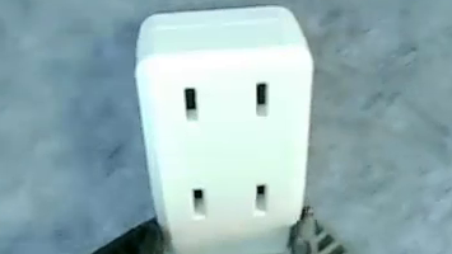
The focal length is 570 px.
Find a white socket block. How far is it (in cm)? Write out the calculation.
Position in the image: (224, 75)
Edge pixels: (144, 141), (308, 131)
Size in pixels = sqrt((308 - 144)^2 + (141 - 131)^2) = 164 px
True size: about 3.2 cm
Depth = focal length * true size / size in pixels = 570 * 3.2 / 164 = 11.1 cm
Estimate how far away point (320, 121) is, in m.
0.15
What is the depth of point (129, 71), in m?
0.12
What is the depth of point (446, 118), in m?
0.17
